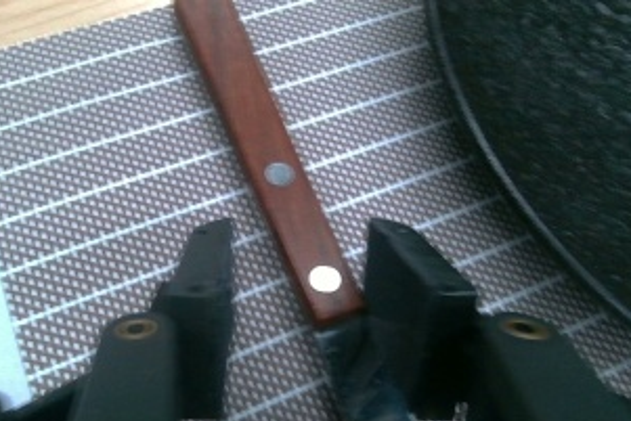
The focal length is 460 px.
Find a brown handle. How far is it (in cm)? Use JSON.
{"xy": [252, 130], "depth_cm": 11.3}
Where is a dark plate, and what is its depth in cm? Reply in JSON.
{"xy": [573, 72], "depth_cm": 12.1}
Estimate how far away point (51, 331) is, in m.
0.106
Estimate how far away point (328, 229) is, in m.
0.105
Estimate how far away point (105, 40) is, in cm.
12.8
